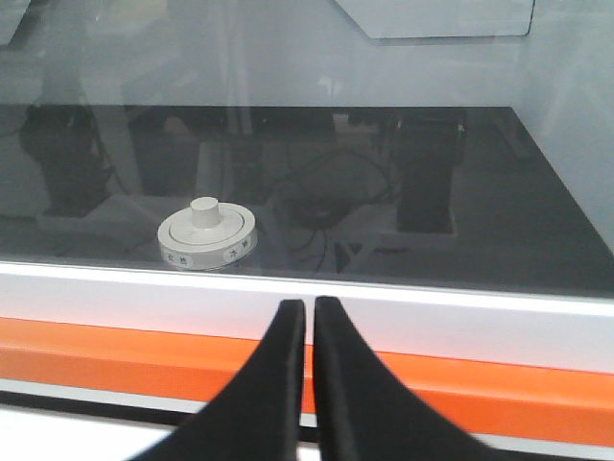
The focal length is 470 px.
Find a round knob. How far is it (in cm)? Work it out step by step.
Pixel: (205, 208)
Opposite edges: (192, 214), (218, 211)
Apparent span = √((218 - 192)² + (214 - 211)²) = 26 px
Physical span ≈ 2.1 cm
Distance from the camera = focal length × physical span / apparent span = 470 × 2.1 / 26 = 38.0 cm
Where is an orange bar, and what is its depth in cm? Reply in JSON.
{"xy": [561, 405], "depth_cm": 24.0}
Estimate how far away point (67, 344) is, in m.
0.285
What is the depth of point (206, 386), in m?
0.270
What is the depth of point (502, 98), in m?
0.893
